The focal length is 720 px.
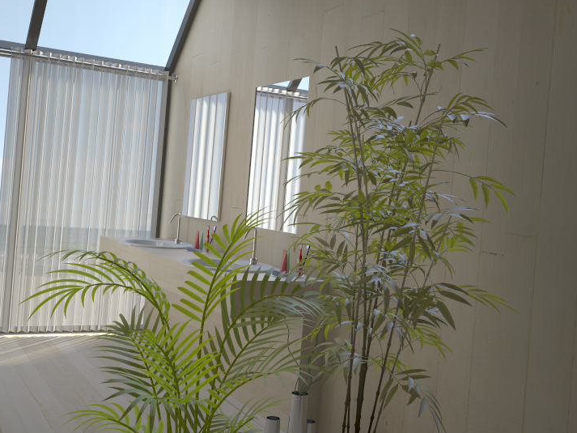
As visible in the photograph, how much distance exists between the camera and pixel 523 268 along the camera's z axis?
2.52m

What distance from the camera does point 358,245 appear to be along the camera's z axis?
3391 millimetres

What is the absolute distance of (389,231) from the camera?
241cm

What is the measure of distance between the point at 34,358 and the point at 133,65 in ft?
7.82

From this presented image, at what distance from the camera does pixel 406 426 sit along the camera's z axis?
3022mm

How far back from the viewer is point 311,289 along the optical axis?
11.6ft

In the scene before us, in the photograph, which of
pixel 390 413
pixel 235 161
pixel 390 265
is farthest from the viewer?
pixel 235 161

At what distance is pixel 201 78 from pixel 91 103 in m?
0.89

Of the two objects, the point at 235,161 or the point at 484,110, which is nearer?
the point at 484,110

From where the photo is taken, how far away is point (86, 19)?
15.0 metres

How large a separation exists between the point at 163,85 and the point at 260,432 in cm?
310

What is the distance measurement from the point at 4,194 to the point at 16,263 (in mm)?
517

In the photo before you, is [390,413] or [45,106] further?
[45,106]

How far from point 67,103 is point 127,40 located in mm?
10515

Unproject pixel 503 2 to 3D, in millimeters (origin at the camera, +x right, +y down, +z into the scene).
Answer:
(804, -798, 2660)

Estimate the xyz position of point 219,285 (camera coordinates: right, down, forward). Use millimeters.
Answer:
(-193, 192, 2015)

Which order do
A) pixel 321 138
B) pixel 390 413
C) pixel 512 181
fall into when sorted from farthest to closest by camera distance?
pixel 321 138, pixel 390 413, pixel 512 181

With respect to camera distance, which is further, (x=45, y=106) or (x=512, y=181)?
(x=45, y=106)

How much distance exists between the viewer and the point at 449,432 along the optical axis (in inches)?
110

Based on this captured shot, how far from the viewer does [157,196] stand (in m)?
5.70

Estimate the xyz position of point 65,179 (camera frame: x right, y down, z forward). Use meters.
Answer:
(-1.67, -0.28, 5.36)

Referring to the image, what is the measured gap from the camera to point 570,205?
236cm

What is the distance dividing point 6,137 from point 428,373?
143 inches
